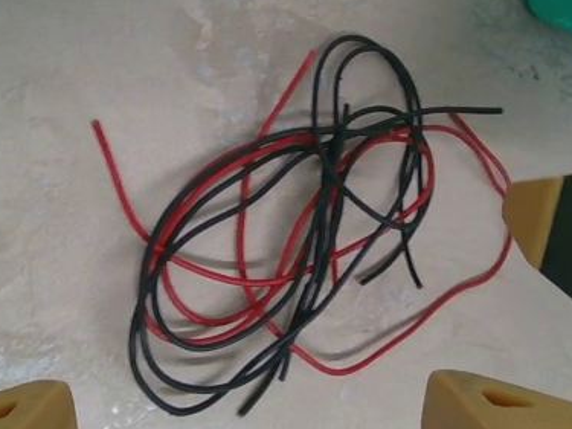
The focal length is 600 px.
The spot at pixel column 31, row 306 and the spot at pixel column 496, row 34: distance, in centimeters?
32.3 centimeters

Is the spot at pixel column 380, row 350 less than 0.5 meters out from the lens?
yes

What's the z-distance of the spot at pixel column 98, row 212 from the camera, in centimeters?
24.0 centimeters

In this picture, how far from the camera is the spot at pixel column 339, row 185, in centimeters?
29.0 centimeters

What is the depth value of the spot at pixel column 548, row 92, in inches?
16.5 inches

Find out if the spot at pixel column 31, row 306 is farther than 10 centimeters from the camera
yes

